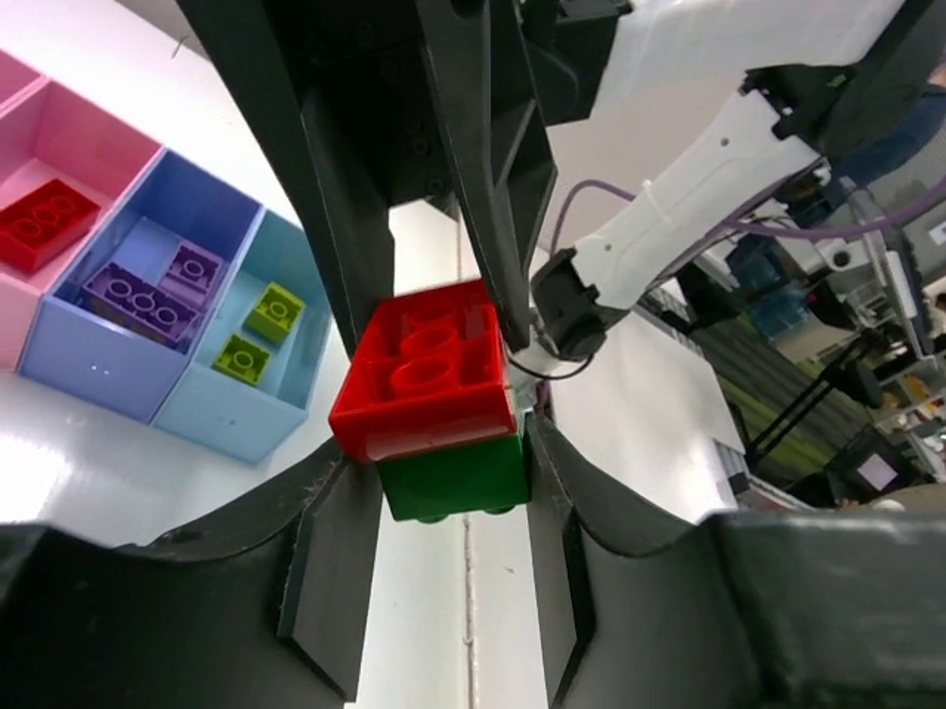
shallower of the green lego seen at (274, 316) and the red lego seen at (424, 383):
the red lego
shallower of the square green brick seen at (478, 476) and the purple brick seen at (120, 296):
the square green brick
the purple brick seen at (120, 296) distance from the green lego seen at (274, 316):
0.11 m
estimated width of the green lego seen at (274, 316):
0.03 m
